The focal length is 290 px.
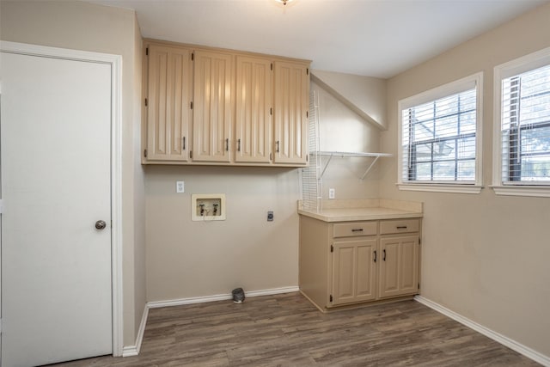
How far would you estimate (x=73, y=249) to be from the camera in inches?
77.1

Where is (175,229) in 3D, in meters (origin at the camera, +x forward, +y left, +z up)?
(2.88, 0.99, -0.46)

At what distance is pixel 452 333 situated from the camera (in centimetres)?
237

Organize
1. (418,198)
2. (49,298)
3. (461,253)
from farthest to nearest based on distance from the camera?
(418,198)
(461,253)
(49,298)

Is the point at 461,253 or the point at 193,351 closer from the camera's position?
the point at 193,351

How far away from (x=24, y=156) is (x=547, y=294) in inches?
143

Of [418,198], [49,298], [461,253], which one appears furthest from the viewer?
[418,198]

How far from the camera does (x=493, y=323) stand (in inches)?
91.0

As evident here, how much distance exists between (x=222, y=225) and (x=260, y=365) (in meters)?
1.40

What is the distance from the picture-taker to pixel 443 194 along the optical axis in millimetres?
2766

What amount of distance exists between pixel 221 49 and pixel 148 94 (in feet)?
2.63

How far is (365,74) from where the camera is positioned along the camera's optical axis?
10.9 ft

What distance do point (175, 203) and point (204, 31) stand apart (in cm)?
159

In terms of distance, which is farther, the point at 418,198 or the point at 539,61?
the point at 418,198

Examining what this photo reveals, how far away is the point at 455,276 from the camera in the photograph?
104 inches

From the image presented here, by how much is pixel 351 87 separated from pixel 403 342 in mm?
2589

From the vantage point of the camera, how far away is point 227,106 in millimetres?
2729

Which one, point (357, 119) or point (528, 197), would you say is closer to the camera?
point (528, 197)

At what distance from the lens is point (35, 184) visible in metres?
1.89

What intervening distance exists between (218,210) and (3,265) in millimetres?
1649

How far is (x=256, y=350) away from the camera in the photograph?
2.13 meters

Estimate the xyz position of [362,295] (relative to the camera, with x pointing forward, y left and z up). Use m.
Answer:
(2.78, -0.84, -1.08)

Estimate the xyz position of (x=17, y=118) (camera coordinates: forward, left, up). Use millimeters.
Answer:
(1849, 1651, 419)
